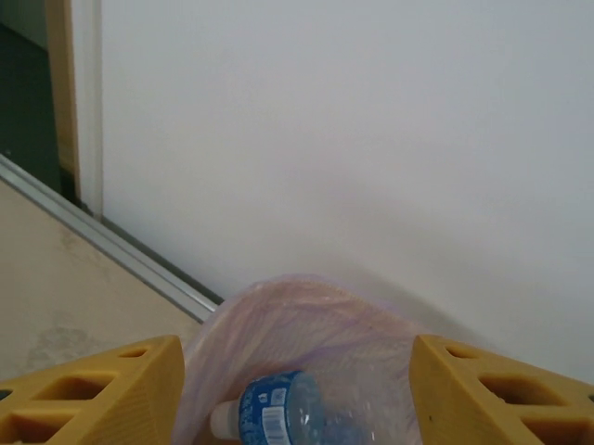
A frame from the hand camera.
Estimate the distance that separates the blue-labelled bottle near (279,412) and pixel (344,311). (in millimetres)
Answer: Straight line: 89 millimetres.
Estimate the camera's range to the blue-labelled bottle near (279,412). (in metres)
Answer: About 0.25 metres from the camera.
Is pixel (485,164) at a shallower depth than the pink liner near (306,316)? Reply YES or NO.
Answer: NO
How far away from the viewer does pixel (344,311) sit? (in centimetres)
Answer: The depth is 29 centimetres.
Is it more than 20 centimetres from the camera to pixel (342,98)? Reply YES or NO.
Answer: YES
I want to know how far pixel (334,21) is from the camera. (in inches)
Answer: About 15 inches.
